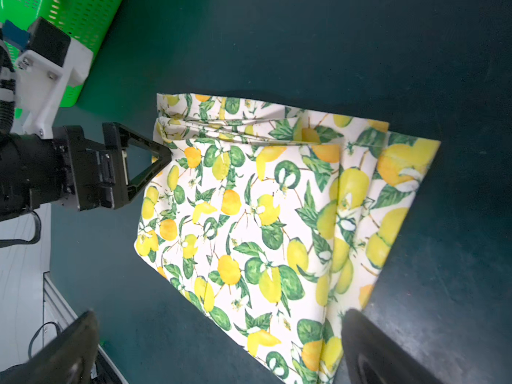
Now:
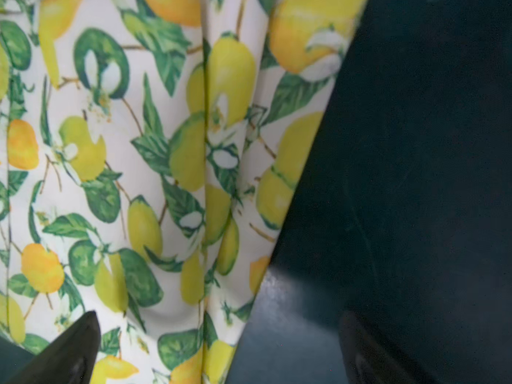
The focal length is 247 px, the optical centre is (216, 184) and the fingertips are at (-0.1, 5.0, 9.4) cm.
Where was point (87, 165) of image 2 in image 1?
[267, 217]
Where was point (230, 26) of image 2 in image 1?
[356, 164]
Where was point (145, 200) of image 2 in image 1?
[300, 240]
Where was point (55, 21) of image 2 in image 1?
[269, 155]
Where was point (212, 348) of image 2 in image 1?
[329, 342]
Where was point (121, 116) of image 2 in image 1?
[292, 197]
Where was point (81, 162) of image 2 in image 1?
[264, 215]
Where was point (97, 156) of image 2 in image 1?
[274, 214]
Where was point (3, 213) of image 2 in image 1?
[213, 236]
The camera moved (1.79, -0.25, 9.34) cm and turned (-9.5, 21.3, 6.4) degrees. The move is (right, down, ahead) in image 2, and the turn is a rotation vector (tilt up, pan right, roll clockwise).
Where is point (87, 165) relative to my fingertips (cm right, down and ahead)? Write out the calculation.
Same point in image 1: (267, 217)
Lens distortion: small
With the camera's turn undone = (267, 217) rotated by (9.5, -21.3, -6.4) degrees = (175, 175)
Shift in x = 175 - 87 = 88 px
Pixels from centre = 175 - 216 = -41 px
Depth = (focal length * move right - pixels from centre * move ahead) / shift = (247 * 1.79 - (-41) * 9.34) / 88 = (442.13 - (-382.94)) / 88 = 825.07 / 88 = 9.4 cm
Right of the camera = (x - centre x) * depth / focal length = (87 - 216) * 9.4 / 247 = -4.9 cm
Down from the camera = (y - centre y) * depth / focal length = (165 - 184) * 9.4 / 247 = -0.7 cm
From the fingertips = (right, down, depth) - fingertips = (-4.9, -0.7, 9.4) - (-0.1, 5.0, 9.4) = (-4.8, -5.7, 0.0) cm
Between the fingers? no
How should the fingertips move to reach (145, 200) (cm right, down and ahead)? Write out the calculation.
Same point in image 1: (300, 240)
Lens distortion: small
With the camera's turn undone = (300, 240) rotated by (9.5, -21.3, -6.4) degrees = (207, 192)
Shift in x = 207 - 145 = 62 px
Pixels from centre = 207 - 216 = -9 px
Depth = (focal length * move right - pixels from centre * move ahead) / shift = (247 * 1.79 - (-9) * 9.34) / 62 = (442.13 - (-84.06)) / 62 = 526.19 / 62 = 8.5 cm
Right of the camera = (x - centre x) * depth / focal length = (145 - 216) * 8.5 / 247 = -2.4 cm
Down from the camera = (y - centre y) * depth / focal length = (200 - 184) * 8.5 / 247 = 0.6 cm
From the fingertips = (right, down, depth) - fingertips = (-2.4, 0.6, 8.5) - (-0.1, 5.0, 9.4) = (-2.3, -4.4, -0.9) cm
Between the fingers? no
